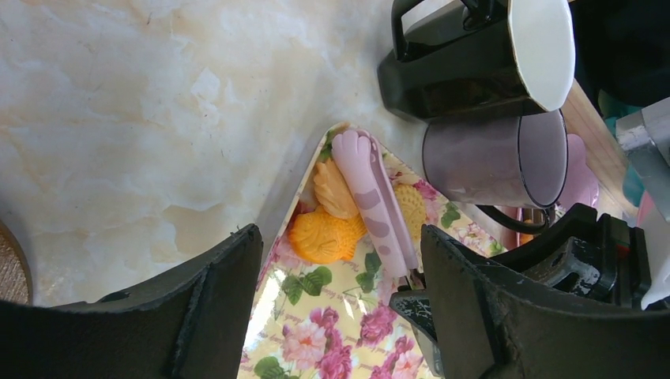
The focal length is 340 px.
1. Would the NumPy slice img[:, img.shape[1] // 2:] include the black mug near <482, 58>?
yes
2. If the right half of the photo were blacked out, could you still see the part of the brown coaster near <15, 272>?
yes
3. Pulling a string tight with the black mug as the anchor and the orange snack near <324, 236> as the far end, which way does it stretch in the image, left or right?
left
4. Counting pixel rows from the top of the image, which of the orange snack or the black mug has the lower row index?
the black mug
5. Should a planner that only sees the right half of the picture be able to grasp the brown coaster near <15, 272>?
no
